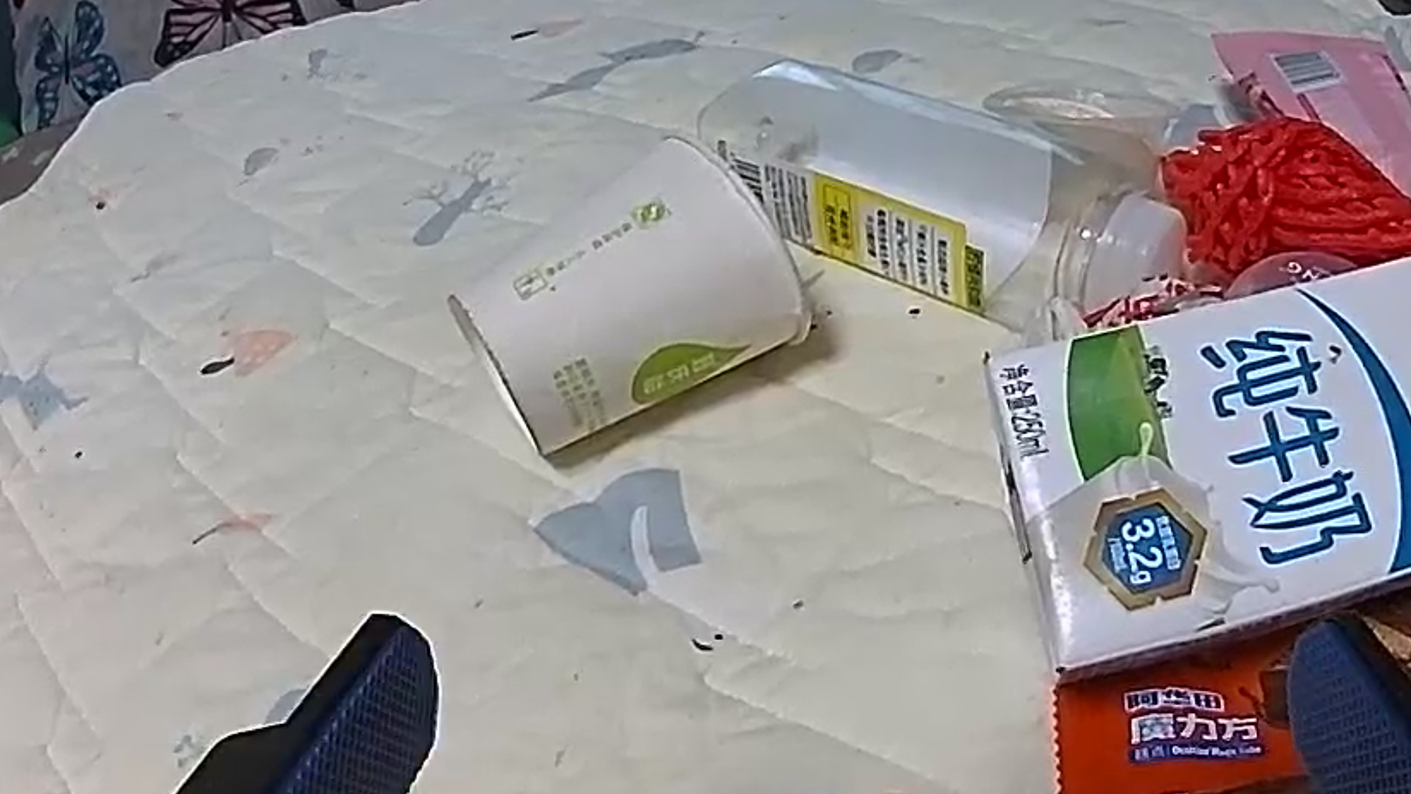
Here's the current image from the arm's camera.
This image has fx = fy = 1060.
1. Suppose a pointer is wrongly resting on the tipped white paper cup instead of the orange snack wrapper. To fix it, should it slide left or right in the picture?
Right.
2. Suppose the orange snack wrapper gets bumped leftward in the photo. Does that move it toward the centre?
Yes.
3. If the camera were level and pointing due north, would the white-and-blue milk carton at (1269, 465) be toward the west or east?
East.
